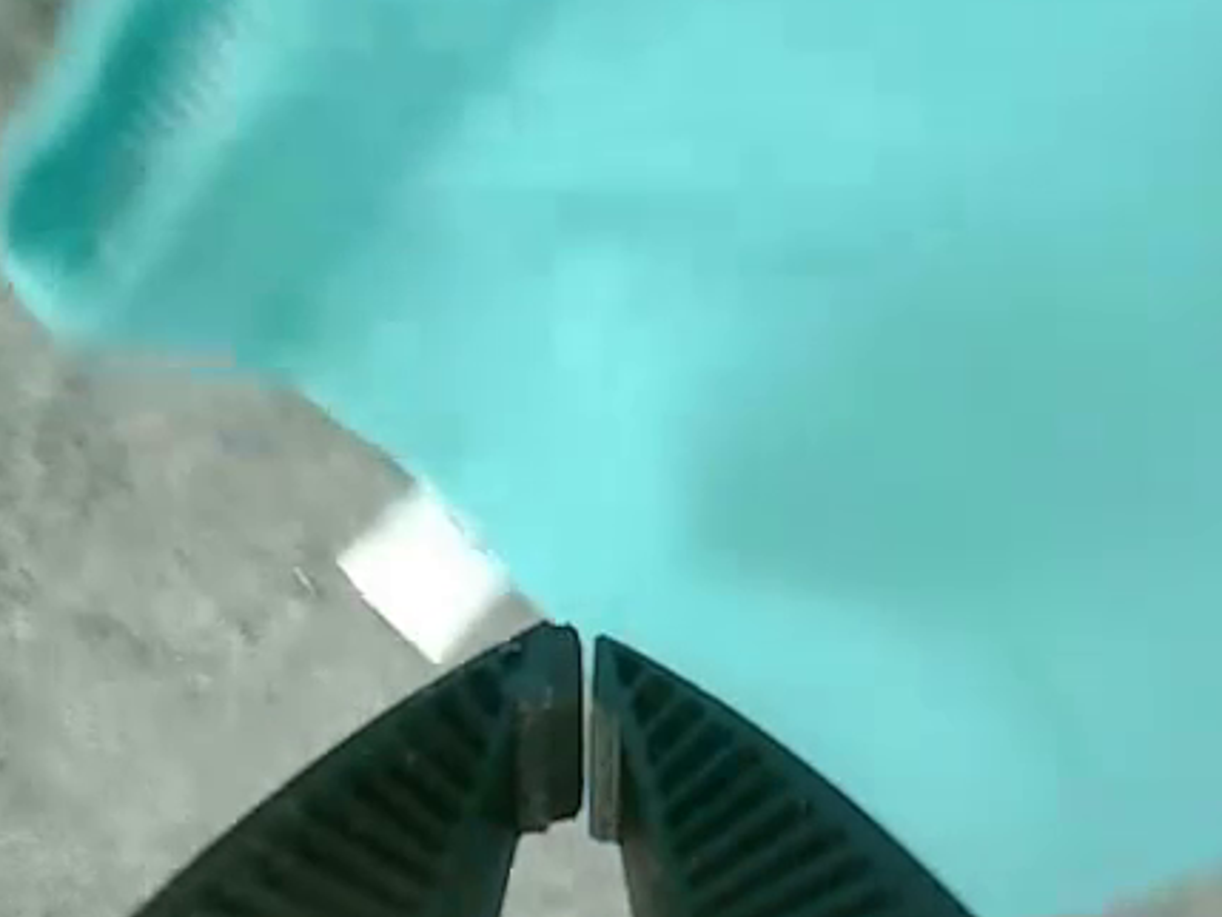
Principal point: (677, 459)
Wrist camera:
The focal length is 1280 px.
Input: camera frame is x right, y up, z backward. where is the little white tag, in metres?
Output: (-0.035, -0.015, -0.179)
